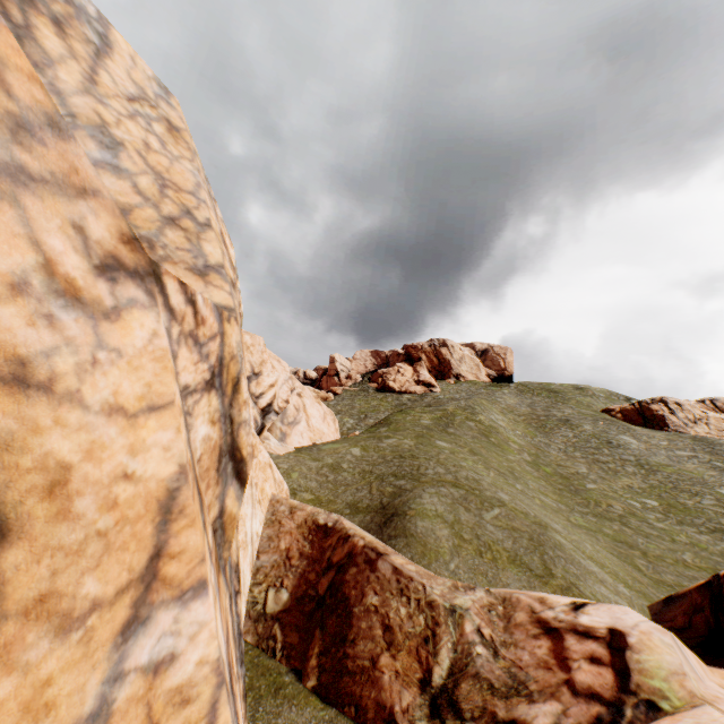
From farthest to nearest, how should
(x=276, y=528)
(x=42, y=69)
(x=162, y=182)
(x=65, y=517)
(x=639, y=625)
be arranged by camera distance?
1. (x=276, y=528)
2. (x=639, y=625)
3. (x=162, y=182)
4. (x=42, y=69)
5. (x=65, y=517)

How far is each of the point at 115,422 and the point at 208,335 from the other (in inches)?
92.5

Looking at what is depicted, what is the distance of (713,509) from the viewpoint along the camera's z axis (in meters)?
23.8

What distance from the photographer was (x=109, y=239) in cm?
370

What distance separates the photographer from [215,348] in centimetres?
589

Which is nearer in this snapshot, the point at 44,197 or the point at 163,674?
the point at 44,197

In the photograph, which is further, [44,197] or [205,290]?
[205,290]

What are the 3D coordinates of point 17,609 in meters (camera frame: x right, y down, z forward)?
(-2.44, 1.75, 2.56)

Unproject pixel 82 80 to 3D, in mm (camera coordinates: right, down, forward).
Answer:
(-4363, -4380, 5641)

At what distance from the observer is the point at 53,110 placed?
3.26 m

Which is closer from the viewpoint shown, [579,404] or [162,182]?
[162,182]

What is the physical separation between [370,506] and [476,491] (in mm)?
5090

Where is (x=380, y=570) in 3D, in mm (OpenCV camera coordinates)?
(504, 5635, 9773)

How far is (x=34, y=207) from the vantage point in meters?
2.99

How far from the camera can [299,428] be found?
27.4m

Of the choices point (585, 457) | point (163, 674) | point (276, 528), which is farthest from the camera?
point (585, 457)

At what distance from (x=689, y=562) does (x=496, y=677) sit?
16069mm

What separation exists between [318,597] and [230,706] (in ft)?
21.0

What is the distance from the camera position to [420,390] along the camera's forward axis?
71.0 m

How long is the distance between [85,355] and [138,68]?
7.01 meters

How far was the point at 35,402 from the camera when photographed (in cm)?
283

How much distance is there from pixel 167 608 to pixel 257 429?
55.8 feet

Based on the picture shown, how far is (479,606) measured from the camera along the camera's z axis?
891 cm
